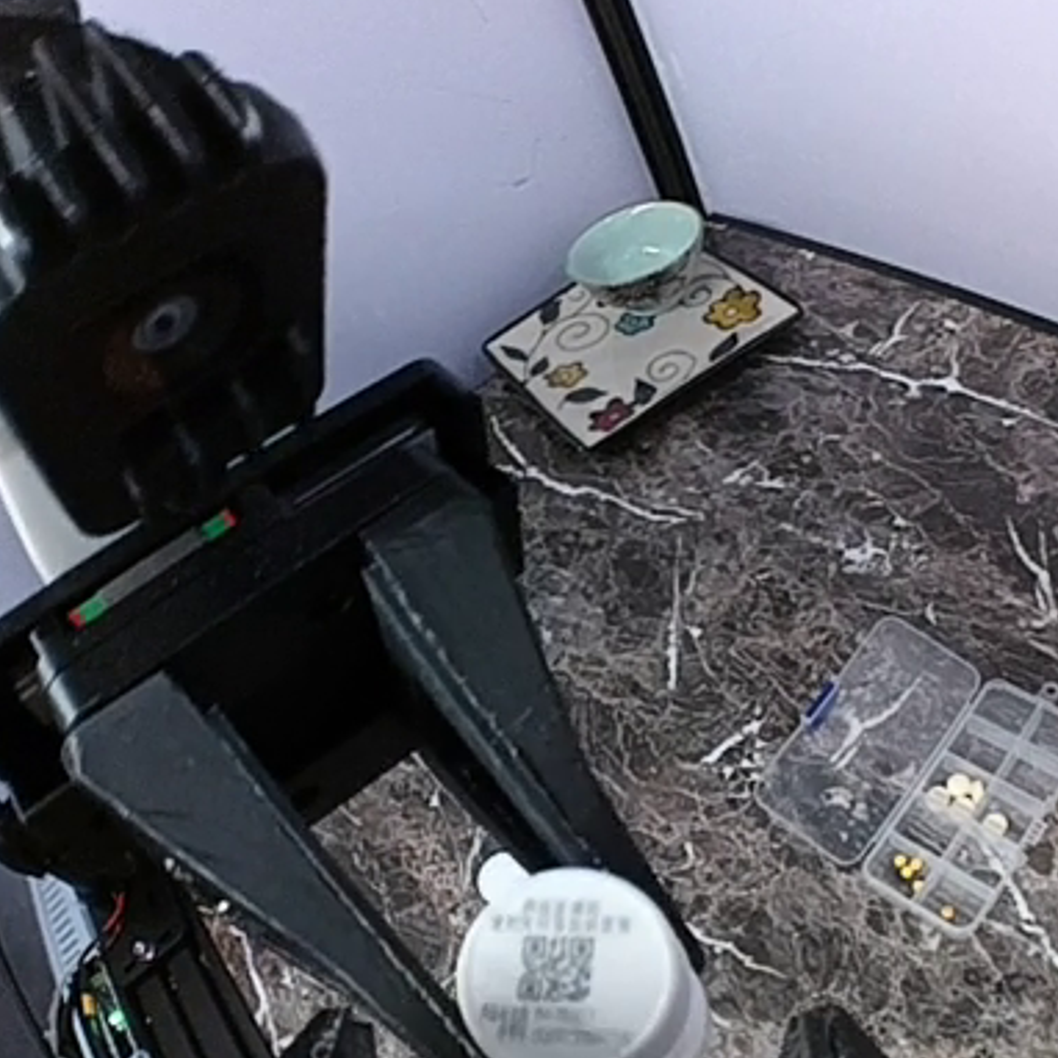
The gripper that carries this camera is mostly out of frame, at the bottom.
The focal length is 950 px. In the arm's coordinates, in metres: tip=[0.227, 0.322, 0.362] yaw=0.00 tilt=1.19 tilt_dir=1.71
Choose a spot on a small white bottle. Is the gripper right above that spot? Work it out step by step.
Small white bottle: pixel (580, 987)
Where the gripper would land: (578, 1055)
Gap right in the image: about 0.001 m
Gap up in the image: about 0.007 m
Image right, in the arm's axes = (cos(yaw), sin(yaw)) = (cos(0.00), sin(0.00)) = (1.000, 0.000)
Image up, in the arm's axes = (-sin(yaw), cos(yaw)) = (0.000, 1.000)
Move = gap right * image right + gap up * image up = 0.001 * (1.000, 0.000) + 0.007 * (0.000, 1.000) = (0.001, 0.007) m
New position = tip + move = (0.227, 0.322) + (0.001, 0.007) = (0.228, 0.329) m
Length of the move = sqrt(0.001^2 + 0.007^2) = 0.007 m
Lined up (within 0.02 m)? 0.007 < 0.02, so yes
